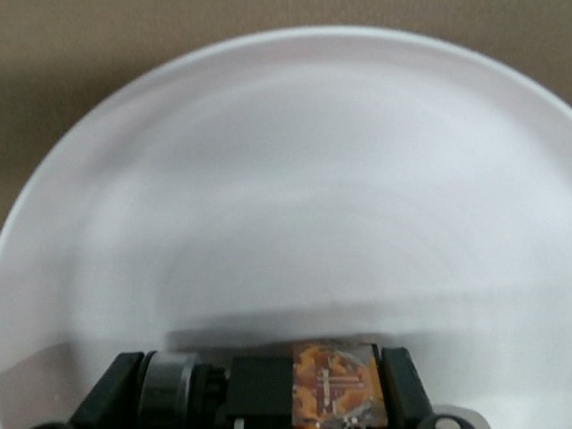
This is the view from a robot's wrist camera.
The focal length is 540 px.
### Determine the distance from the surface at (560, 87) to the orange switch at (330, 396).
9.9 centimeters

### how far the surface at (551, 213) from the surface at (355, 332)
6.4 centimeters

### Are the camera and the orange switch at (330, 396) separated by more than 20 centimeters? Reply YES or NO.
NO

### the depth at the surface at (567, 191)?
13.9 centimeters

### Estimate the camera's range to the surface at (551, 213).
14.3 centimeters

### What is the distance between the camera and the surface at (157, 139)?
13.8 centimeters

